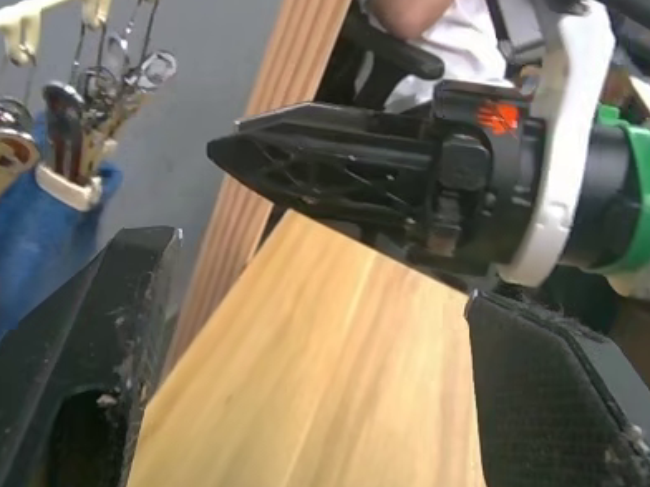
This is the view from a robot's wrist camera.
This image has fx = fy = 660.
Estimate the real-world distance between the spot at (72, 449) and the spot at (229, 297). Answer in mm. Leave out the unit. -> 550
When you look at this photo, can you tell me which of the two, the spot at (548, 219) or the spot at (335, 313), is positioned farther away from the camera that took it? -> spot at (335, 313)
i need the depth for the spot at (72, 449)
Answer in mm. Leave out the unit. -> 62
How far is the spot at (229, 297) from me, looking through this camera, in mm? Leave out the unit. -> 608
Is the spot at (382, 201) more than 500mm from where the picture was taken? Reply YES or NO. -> NO
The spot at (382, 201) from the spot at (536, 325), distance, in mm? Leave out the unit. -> 118
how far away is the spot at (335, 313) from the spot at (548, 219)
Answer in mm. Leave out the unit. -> 414
